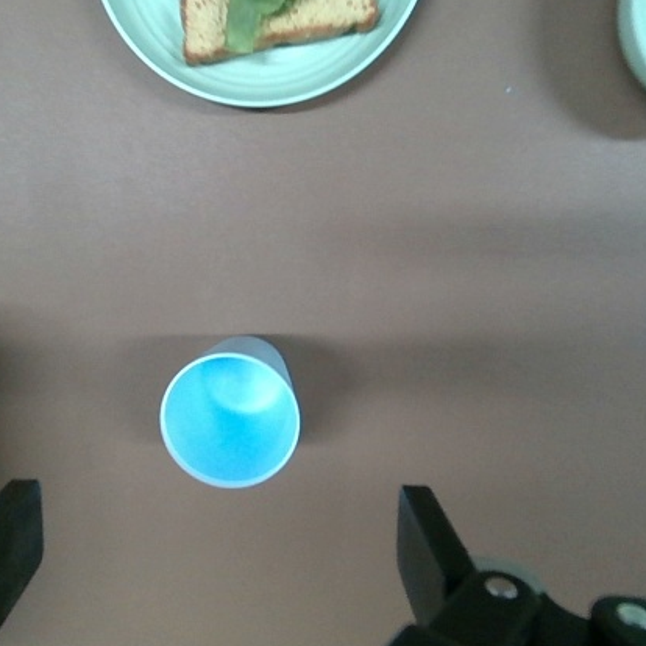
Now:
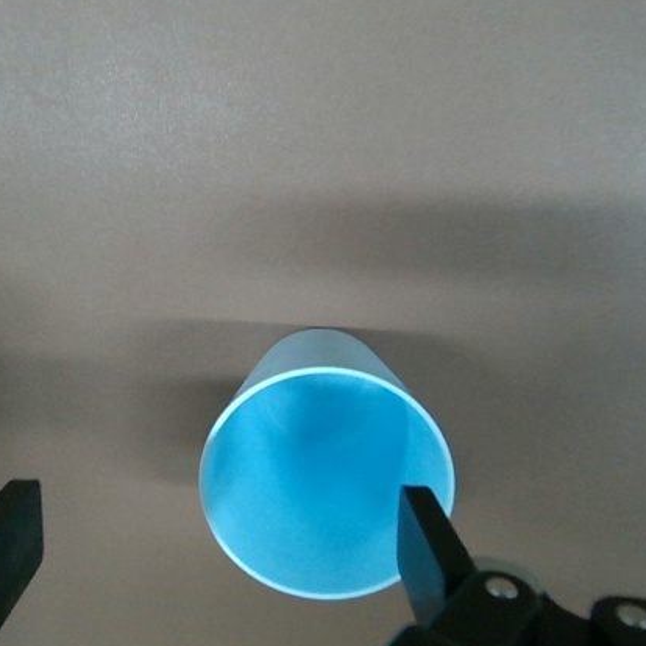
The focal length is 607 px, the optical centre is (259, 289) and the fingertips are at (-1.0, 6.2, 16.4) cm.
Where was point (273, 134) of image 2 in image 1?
[204, 218]
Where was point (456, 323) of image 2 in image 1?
[325, 328]
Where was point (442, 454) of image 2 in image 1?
[296, 419]
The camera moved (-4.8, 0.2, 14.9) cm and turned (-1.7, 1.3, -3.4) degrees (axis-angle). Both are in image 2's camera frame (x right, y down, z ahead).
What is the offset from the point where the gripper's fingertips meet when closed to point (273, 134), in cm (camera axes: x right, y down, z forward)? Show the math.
Match in image 1: (204, 218)
Lens distortion: small
Without the rotation = (204, 218) rotated by (1.7, -1.3, 3.4) degrees = (195, 196)
Disparity in x = 195 - 273 = -78 px
Pixels from centre = 195 - 259 = -64 px
Depth = (focal length * move right - pixels from centre * move ahead) / disparity = (607 * (-4.8) - (-64) * 14.9) / (-78) = (-2913.6 - (-953.6)) / (-78) = -1960 / (-78) = 25.1 cm
Right of the camera = (x - centre x) * depth / focal length = (273 - 259) * 25.1 / 607 = 0.6 cm
Down from the camera = (y - centre y) * depth / focal length = (134 - 289) * 25.1 / 607 = -6.4 cm
From the fingertips = (right, down, depth) - fingertips = (0.6, -6.4, 25.1) - (-1.0, 6.2, 16.4) = (1.6, -12.6, 8.7) cm
If I closed now, would that point be between the fingertips? no
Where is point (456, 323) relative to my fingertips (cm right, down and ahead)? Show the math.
Match in image 1: (325, 328)
Lens distortion: small
Without the rotation = (325, 328) rotated by (1.7, -1.3, 3.4) degrees = (309, 313)
Disparity in x = 309 - 456 = -147 px
Pixels from centre = 309 - 259 = 50 px
Depth = (focal length * move right - pixels from centre * move ahead) / disparity = (607 * (-4.8) - 50 * 14.9) / (-147) = (-2913.6 - 745) / (-147) = -3658.6 / (-147) = 24.9 cm
Right of the camera = (x - centre x) * depth / focal length = (456 - 259) * 24.9 / 607 = 8.1 cm
Down from the camera = (y - centre y) * depth / focal length = (323 - 289) * 24.9 / 607 = 1.4 cm
From the fingertips = (right, down, depth) - fingertips = (8.1, 1.4, 24.9) - (-1.0, 6.2, 16.4) = (9.1, -4.8, 8.5) cm
If I closed now, would that point be between the fingertips? no
